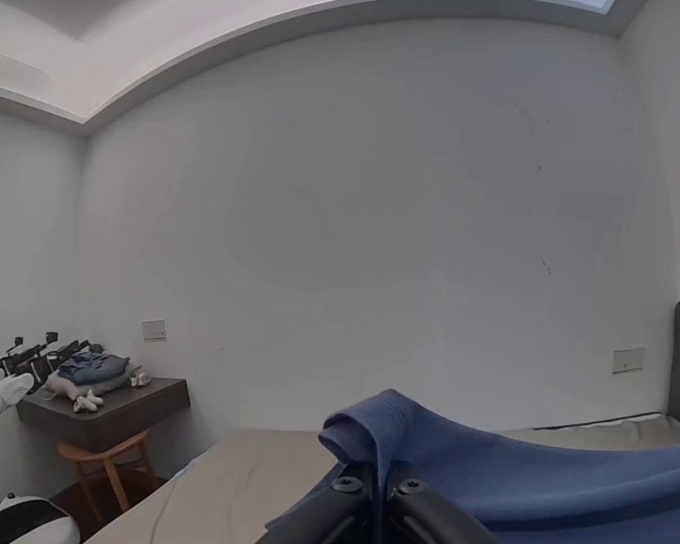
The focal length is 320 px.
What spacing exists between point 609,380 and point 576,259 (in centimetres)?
51.6

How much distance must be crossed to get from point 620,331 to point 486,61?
4.142 ft

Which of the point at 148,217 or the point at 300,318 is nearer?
the point at 300,318

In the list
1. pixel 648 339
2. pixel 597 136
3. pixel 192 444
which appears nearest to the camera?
pixel 648 339

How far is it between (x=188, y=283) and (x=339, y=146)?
2.917ft

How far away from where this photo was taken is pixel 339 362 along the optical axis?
3.922 ft

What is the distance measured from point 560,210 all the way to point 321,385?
1166 millimetres

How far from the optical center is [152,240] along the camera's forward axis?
1.474 meters

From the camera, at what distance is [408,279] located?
114.8cm

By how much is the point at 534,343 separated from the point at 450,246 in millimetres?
484

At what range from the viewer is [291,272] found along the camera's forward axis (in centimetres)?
126.3

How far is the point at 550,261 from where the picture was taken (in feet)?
3.338

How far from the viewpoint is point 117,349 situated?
60.17 inches

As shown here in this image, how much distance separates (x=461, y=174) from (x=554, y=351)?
2.476 ft

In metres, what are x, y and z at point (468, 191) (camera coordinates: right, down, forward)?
(0.466, -0.311, 1.111)

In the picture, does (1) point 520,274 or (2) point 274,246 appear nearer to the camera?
(1) point 520,274

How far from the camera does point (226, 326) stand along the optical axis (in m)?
1.332

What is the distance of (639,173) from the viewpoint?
3.024 feet

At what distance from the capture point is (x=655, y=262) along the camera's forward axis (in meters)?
0.885

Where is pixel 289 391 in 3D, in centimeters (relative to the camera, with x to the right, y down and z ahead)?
(-21.5, 48.0, 124.3)

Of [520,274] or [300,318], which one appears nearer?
[520,274]

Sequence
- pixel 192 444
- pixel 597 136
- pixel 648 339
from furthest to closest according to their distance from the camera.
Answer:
pixel 192 444, pixel 597 136, pixel 648 339

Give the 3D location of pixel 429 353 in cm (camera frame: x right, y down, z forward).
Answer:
(32.8, 29.5, 111.2)
